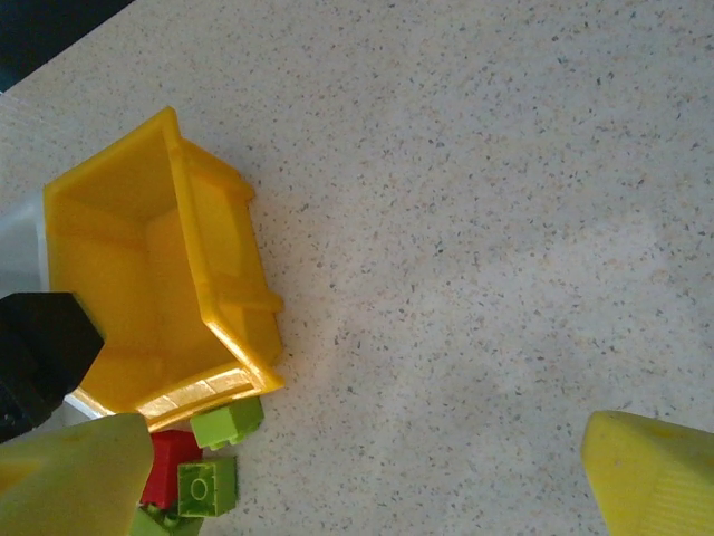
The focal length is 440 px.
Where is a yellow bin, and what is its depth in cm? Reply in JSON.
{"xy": [152, 245], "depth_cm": 34.7}
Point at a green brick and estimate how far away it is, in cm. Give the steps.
Pixel: (206, 480)
Edges: (179, 487), (237, 487)
Size in the image = 237 − 179 = 58 px
Real size ≈ 3.7 cm
Depth = focal length × real size / size in the image = 440 × 3.7 / 58 = 28.1 cm
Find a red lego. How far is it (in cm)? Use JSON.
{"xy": [174, 447], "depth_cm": 29.1}
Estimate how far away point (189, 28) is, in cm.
39.1
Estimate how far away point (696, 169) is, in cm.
22.1
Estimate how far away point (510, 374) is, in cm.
23.9
